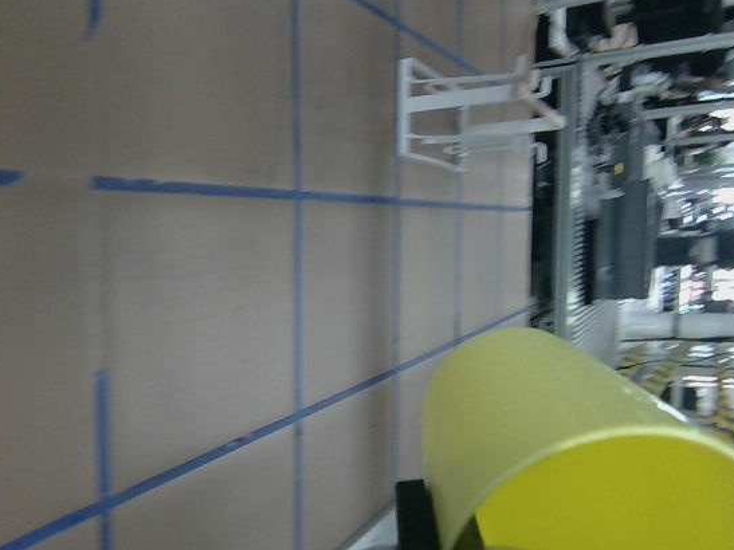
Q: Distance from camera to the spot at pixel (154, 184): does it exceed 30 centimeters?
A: Yes.
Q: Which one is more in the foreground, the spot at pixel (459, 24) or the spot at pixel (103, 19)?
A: The spot at pixel (103, 19).
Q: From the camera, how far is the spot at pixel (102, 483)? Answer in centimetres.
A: 46.5 centimeters.
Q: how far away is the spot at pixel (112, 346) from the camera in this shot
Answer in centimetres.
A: 47.2 centimeters.
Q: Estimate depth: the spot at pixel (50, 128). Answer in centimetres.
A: 42.8 centimeters.
